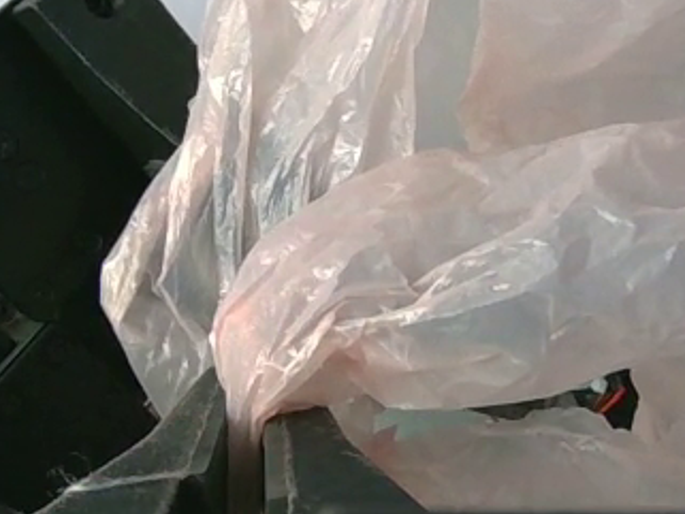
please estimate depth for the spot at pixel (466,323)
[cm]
It's about 12.2 cm away.
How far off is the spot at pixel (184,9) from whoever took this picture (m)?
0.641 m, roughly.
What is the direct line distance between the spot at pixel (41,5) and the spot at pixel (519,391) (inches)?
Approximately 4.4 in.
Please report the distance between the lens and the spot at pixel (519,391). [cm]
It's roughly 12.6 cm from the lens.
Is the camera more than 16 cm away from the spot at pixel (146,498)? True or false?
false
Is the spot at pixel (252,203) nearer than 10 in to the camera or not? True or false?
true
